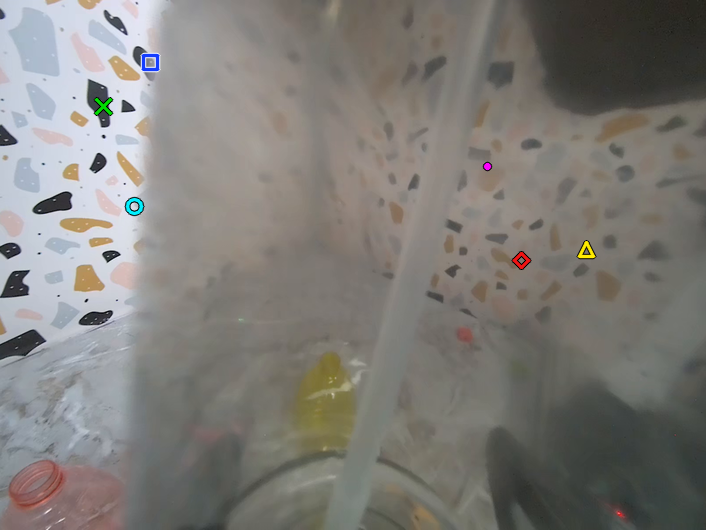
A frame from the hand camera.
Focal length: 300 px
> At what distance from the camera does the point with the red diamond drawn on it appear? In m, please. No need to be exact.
about 0.51 m
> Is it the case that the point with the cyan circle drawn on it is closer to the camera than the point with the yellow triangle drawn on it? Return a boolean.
false
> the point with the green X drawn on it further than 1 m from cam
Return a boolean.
false
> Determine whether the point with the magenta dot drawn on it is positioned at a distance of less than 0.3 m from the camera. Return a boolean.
false
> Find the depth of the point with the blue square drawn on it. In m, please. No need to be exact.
about 0.52 m
